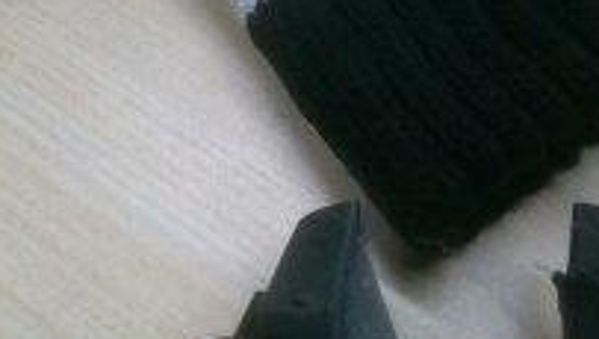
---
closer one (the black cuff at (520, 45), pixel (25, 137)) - the black cuff at (520, 45)
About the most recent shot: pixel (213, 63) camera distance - 14.4 cm
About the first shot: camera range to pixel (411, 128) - 11.1 cm
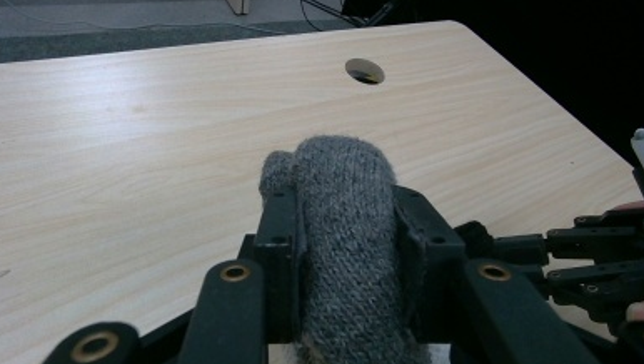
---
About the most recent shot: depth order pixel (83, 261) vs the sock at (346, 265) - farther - pixel (83, 261)
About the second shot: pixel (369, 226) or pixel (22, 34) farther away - pixel (22, 34)
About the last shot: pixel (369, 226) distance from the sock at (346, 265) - 1.1 cm
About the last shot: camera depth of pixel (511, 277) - 6.6 cm
